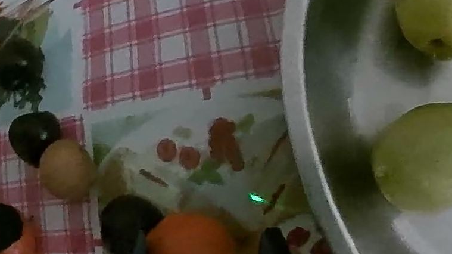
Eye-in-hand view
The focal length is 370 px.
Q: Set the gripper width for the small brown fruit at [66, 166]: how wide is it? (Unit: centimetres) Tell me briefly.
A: About 2.5cm across.
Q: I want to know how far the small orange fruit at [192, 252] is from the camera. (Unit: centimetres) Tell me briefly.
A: 11.3cm.
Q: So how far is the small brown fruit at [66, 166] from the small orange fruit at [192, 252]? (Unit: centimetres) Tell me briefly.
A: About 6.7cm apart.
